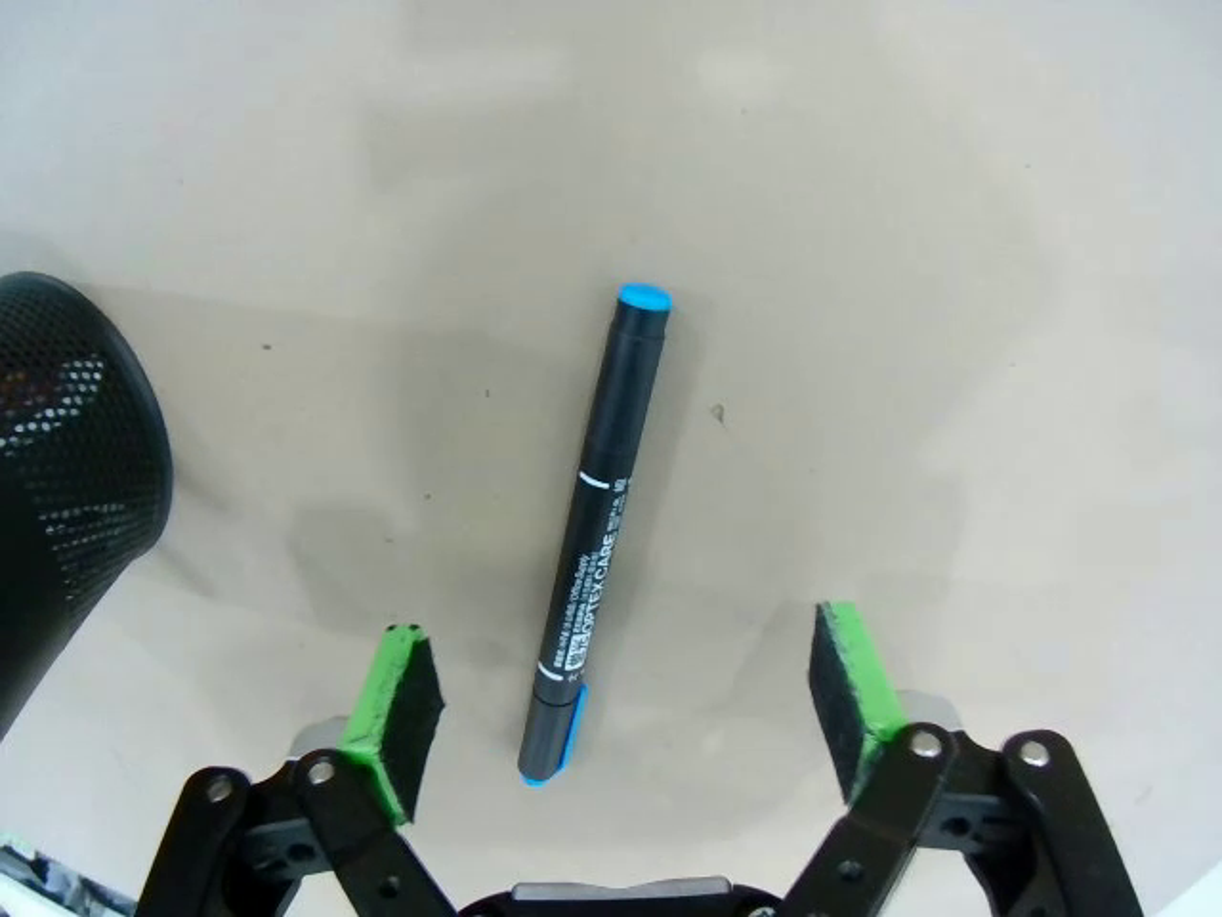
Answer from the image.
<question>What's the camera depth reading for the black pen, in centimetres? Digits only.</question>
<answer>11.3</answer>
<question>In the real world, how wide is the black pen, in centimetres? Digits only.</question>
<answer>1.0</answer>
